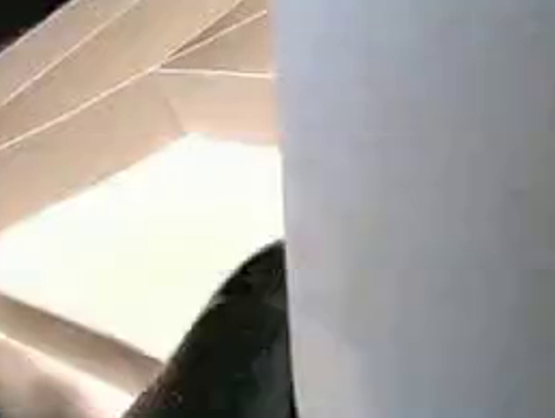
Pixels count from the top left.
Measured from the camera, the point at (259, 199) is 347 millimetres away.
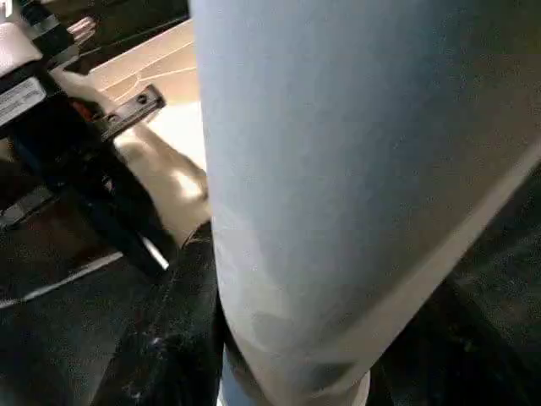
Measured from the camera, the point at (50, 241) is 220 millimetres away.
